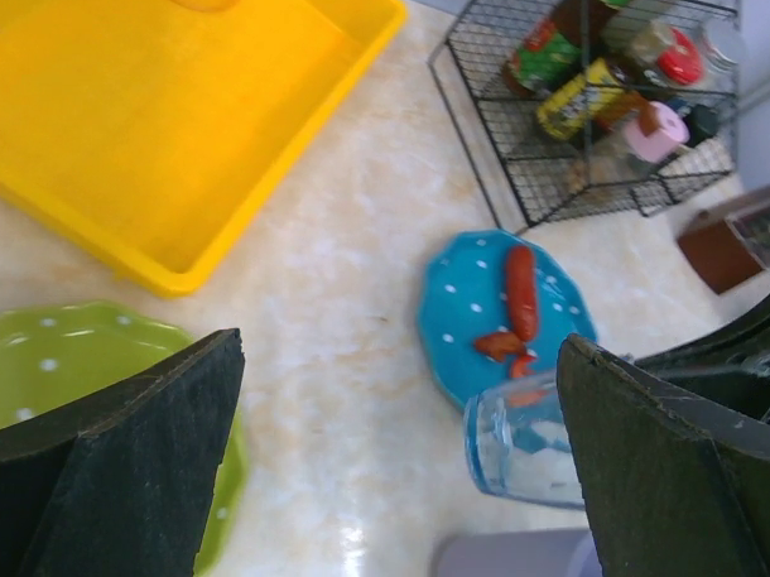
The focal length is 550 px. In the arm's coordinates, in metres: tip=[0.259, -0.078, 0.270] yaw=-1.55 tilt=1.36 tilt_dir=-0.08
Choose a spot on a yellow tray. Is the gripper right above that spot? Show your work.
Yellow tray: at (130, 109)
Where the gripper would land: (217, 466)
Offset right in the picture: about -0.106 m
Offset up in the picture: about 0.255 m
Picture right, in the arm's axes = (cos(yaw), sin(yaw)) = (cos(-1.55), sin(-1.55)) = (0.021, -1.000)
Picture up, in the arm's axes = (-sin(yaw), cos(yaw)) = (1.000, 0.021)
Move = offset right * picture right + offset up * picture up = -0.106 * (0.021, -1.000) + 0.255 * (1.000, 0.021) = (0.253, 0.111) m
New position = tip + move = (0.259, -0.078) + (0.253, 0.111) = (0.512, 0.033) m
Distance to move = sqrt(0.253^2 + 0.111^2) = 0.276 m
Lined up (within 0.02 m)? 0.276 >= 0.02, so no
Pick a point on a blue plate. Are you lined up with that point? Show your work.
Blue plate: at (465, 311)
Where the gripper would land: (217, 466)
Offset right in the picture: about 0.192 m
Offset up in the picture: about 0.143 m
Picture right, in the arm's axes = (cos(yaw), sin(yaw)) = (cos(-1.55), sin(-1.55)) = (0.021, -1.000)
Picture up, in the arm's axes = (-sin(yaw), cos(yaw)) = (1.000, 0.021)
Move = offset right * picture right + offset up * picture up = 0.192 * (0.021, -1.000) + 0.143 * (1.000, 0.021) = (0.147, -0.189) m
New position = tip + move = (0.259, -0.078) + (0.147, -0.189) = (0.406, -0.267) m
Distance to move = sqrt(0.147^2 + (-0.189)^2) = 0.239 m
Lined up (within 0.02 m)? 0.239 >= 0.02, so no
